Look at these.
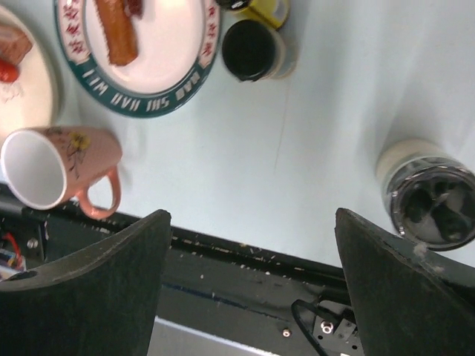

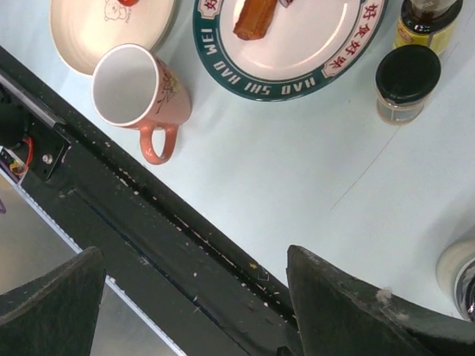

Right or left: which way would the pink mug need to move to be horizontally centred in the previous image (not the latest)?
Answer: right
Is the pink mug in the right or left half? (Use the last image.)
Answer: left
